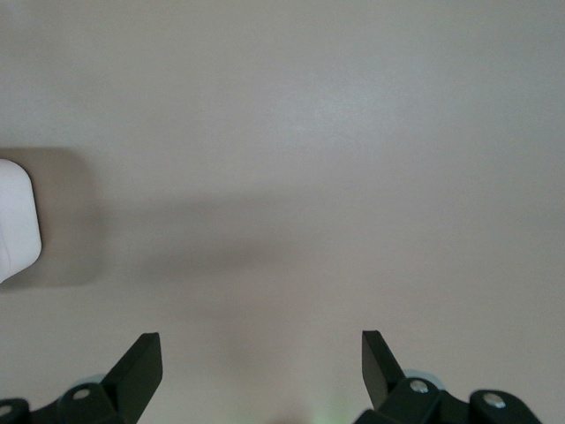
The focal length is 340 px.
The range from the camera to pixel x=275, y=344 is 65.7 centimetres.
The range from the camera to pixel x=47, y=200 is 60.5 centimetres.
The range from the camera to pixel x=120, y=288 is 63.7 centimetres.
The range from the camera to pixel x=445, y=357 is 65.6 centimetres.
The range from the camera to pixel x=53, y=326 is 65.3 centimetres.
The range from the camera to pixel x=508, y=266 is 61.9 centimetres.
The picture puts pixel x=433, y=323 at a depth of 64.3 centimetres.
